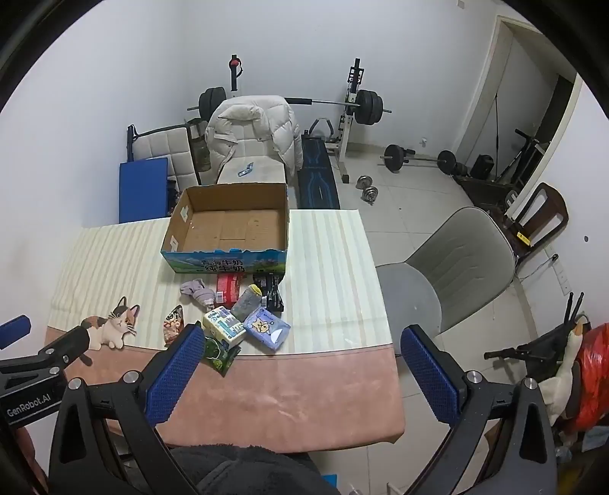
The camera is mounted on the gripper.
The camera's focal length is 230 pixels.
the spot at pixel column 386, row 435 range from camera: 42 centimetres
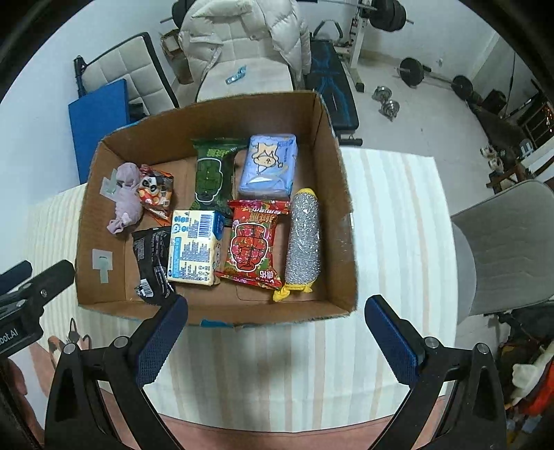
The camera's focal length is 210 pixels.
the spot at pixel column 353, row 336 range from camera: 27 centimetres
